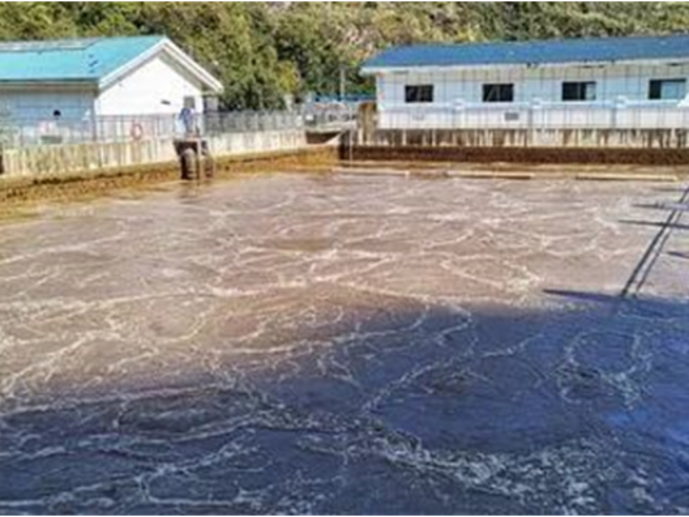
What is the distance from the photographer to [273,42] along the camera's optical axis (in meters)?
51.8

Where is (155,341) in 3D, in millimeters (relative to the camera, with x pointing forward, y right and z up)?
(7885, -1688, -743)

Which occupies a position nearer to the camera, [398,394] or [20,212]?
[398,394]

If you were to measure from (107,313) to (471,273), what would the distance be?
427cm

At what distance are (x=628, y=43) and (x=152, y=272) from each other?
21.0m

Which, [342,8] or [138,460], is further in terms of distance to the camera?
[342,8]

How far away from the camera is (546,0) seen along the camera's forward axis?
79210 millimetres

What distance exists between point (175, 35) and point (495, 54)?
70.2 feet

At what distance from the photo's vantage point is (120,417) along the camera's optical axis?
6099 mm

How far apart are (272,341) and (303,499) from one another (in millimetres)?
3022

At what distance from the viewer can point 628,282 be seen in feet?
32.2

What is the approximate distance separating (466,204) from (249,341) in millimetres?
9977

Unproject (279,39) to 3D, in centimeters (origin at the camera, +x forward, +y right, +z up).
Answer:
(5199, -383, 1297)

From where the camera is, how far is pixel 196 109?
27.4m

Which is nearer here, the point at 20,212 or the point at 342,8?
the point at 20,212

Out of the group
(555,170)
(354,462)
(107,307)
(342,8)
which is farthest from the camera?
(342,8)

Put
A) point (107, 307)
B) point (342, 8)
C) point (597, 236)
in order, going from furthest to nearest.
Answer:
point (342, 8) → point (597, 236) → point (107, 307)

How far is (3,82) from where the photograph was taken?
24006 millimetres

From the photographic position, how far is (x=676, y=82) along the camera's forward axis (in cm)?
2564

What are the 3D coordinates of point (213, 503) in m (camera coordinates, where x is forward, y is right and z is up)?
(4.86, -0.72, -1.35)

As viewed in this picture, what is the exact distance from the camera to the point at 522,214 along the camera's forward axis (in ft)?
51.1

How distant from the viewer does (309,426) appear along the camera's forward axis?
5.89 metres

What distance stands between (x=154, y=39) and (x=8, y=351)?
1902 cm
